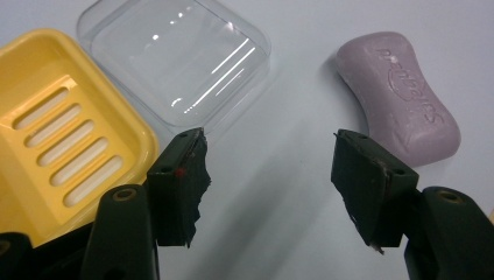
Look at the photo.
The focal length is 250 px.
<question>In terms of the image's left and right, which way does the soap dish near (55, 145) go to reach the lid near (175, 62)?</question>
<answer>Right</answer>
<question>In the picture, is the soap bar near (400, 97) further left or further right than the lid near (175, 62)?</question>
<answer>Right</answer>
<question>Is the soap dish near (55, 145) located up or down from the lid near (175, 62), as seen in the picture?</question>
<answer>Down</answer>
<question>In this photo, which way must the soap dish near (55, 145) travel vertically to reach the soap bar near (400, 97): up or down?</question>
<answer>Up</answer>
